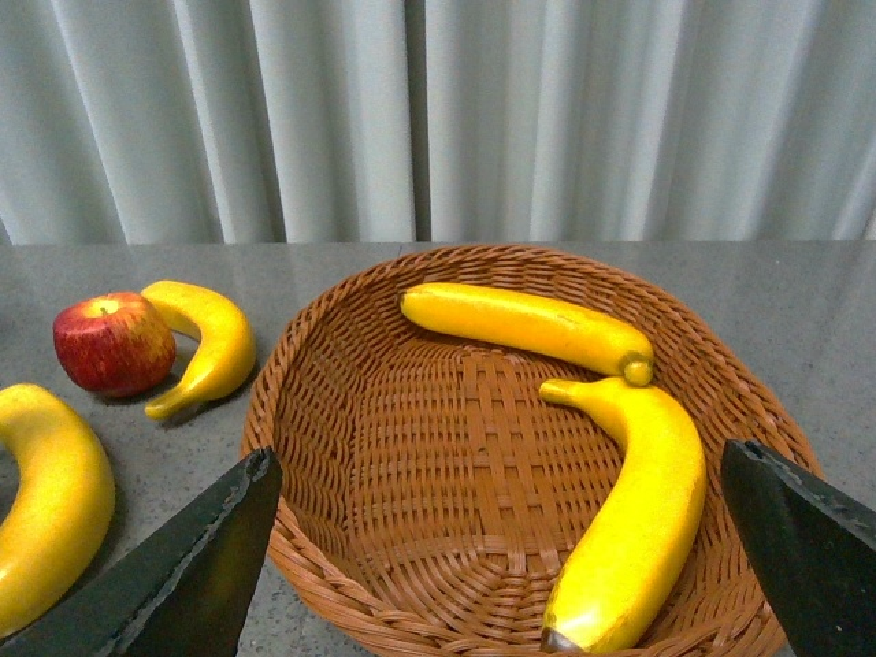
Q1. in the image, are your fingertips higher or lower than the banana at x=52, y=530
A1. higher

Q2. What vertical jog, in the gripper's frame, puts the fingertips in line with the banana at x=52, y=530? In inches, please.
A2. down: 4.8 inches

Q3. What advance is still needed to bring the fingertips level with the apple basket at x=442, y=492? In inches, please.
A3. ~5.1 inches

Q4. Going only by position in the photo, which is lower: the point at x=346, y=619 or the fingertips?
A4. the point at x=346, y=619

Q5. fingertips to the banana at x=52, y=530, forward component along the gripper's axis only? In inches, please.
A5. ~3.4 inches

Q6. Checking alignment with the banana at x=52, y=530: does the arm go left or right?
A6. left

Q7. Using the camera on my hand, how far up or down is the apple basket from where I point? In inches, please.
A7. down: 5.7 inches

